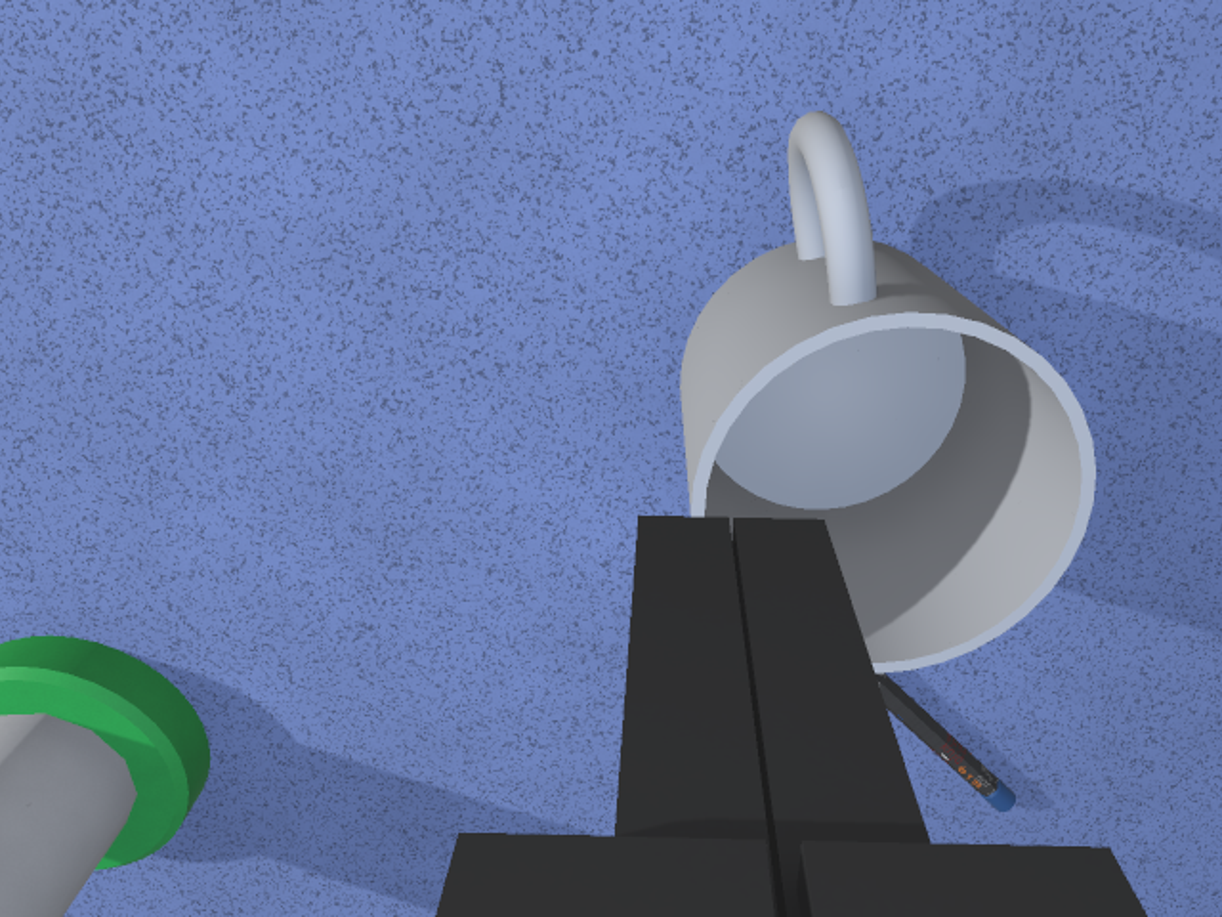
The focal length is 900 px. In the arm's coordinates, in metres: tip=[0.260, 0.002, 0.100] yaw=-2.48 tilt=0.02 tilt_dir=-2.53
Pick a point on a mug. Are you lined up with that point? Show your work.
Mug: pixel (884, 423)
Spot straight below the gripper: (688, 310)
Error right in the image ≈ 0.060 m
Error up in the image ≈ -0.032 m
Image right, in the arm's axes = (cos(yaw), sin(yaw)) = (cos(-2.48), sin(-2.48)) = (-0.789, -0.614)
Image up, in the arm's axes = (-sin(yaw), cos(yaw)) = (0.614, -0.789)
Move = error right * image right + error up * image up = 0.060 * (-0.789, -0.614) + (-0.032) * (0.614, -0.789) = (-0.067, -0.012) m
New position = tip + move = (0.260, 0.002) + (-0.067, -0.012) = (0.193, -0.010) m
Distance to move = sqrt((-0.067)^2 + (-0.012)^2) = 0.068 m
Lined up (within 0.02 m)? 0.068 >= 0.02, so no
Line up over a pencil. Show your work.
Pencil: pixel (946, 746)
Spot straight below the gripper: (688, 310)
Error right in the image ≈ 0.095 m
Error up in the image ≈ -0.153 m
Image right, in the arm's axes = (cos(yaw), sin(yaw)) = (cos(-2.48), sin(-2.48)) = (-0.789, -0.614)
Image up, in the arm's axes = (-sin(yaw), cos(yaw)) = (0.614, -0.789)
Move = error right * image right + error up * image up = 0.095 * (-0.789, -0.614) + (-0.153) * (0.614, -0.789) = (-0.169, 0.062) m
New position = tip + move = (0.260, 0.002) + (-0.169, 0.062) = (0.091, 0.064) m
Distance to move = sqrt((-0.169)^2 + 0.062^2) = 0.180 m
Already lined up (within 0.02 m)? 0.180 >= 0.02, so no
